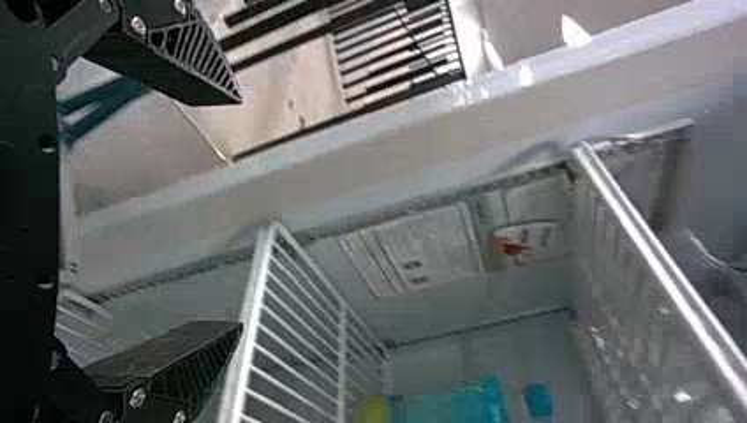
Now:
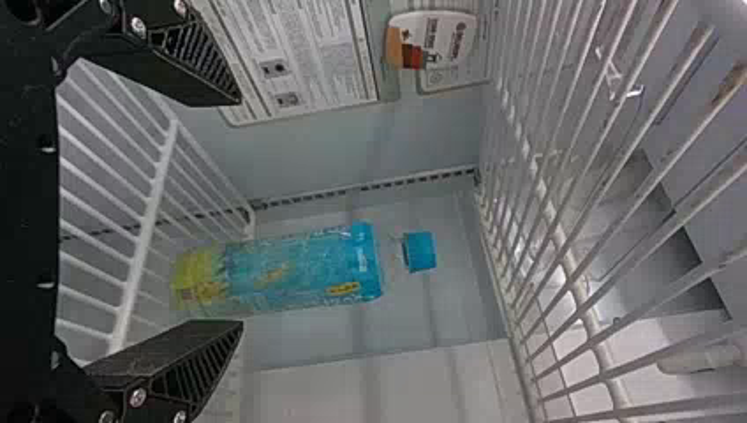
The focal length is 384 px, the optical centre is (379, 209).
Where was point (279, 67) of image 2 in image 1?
[416, 264]
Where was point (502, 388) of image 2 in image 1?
out of view
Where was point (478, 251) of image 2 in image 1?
[584, 381]
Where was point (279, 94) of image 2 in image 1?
[415, 277]
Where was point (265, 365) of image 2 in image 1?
out of view
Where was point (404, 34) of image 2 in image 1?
[504, 239]
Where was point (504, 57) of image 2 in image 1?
[583, 251]
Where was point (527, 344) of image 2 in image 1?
out of view
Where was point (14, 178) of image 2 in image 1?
on the gripper
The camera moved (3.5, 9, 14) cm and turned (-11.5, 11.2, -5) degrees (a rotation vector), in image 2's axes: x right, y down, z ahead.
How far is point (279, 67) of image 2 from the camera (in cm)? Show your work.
Same point in image 1: (416, 264)
Lens distortion: small
With the camera's turn undone = (416, 264) rotated by (11.5, -11.2, 5) degrees = (339, 186)
Shift in y = 186 − 67 = 119 px
Pixels from centre = 186 − 209 = -23 px
Depth = (focal length × move down − pixels from centre × move ahead) ÷ shift = (384 × 9 − (-23) × 14) ÷ 119 = (3456 − (-322)) ÷ 119 = 3778 ÷ 119 = 31.7 cm
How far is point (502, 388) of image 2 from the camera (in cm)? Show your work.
Same point in image 1: out of view, so can't triangulate
Estimated depth ≈ 35.2 cm
